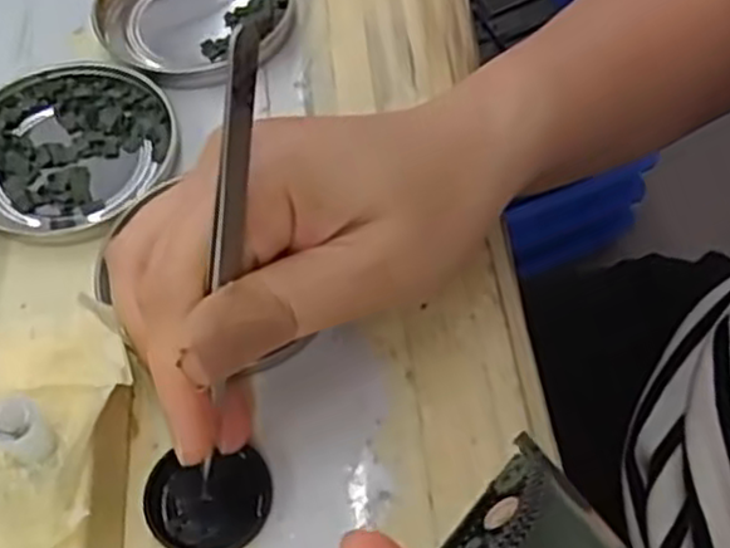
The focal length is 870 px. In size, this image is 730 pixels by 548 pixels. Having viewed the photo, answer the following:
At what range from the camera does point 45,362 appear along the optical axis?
0.25m

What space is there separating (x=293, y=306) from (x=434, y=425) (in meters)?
0.07

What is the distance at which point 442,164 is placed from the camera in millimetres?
242

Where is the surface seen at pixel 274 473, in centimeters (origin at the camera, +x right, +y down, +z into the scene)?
(-2.7, 5.9, 25.8)

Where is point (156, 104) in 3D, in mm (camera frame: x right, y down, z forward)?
(-79, -64, 339)

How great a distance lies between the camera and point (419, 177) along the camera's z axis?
0.780 ft

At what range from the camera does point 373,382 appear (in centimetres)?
27.4

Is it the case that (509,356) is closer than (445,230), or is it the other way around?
(445,230)

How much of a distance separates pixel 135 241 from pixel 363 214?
0.07m

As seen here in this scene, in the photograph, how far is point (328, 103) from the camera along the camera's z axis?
338mm

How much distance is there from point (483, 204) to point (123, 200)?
137 mm

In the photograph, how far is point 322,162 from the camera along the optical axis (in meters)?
0.23

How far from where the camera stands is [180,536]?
250mm

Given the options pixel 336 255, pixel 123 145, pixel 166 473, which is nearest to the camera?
pixel 336 255

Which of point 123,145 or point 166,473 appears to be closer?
point 166,473

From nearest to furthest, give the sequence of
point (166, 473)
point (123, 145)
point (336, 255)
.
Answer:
point (336, 255), point (166, 473), point (123, 145)

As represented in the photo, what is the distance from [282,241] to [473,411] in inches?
3.29

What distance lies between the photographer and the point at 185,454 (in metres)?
0.23

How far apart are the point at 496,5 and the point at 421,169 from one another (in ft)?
3.02

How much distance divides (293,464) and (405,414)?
38mm

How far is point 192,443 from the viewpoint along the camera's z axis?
0.760ft

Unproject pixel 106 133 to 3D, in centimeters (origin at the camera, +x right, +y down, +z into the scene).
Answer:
(-9.7, -5.2, 33.5)

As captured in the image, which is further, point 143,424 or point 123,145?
point 123,145
